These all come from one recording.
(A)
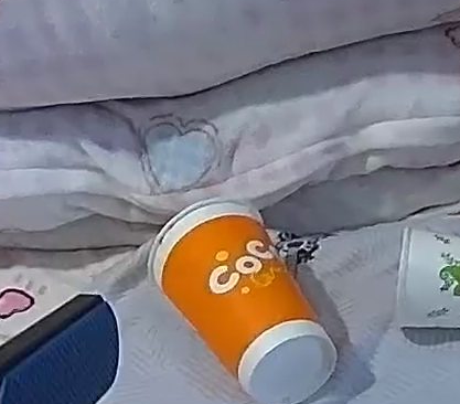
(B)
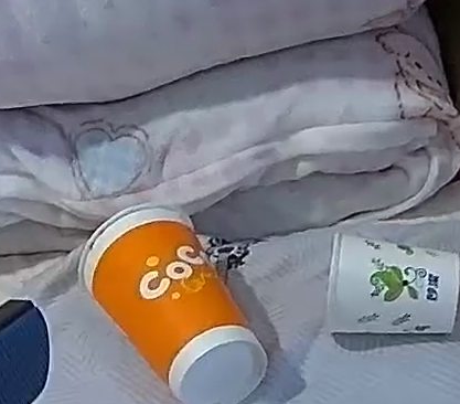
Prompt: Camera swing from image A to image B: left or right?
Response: right

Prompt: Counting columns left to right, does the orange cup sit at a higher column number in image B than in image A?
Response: no

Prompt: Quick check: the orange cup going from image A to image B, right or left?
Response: left

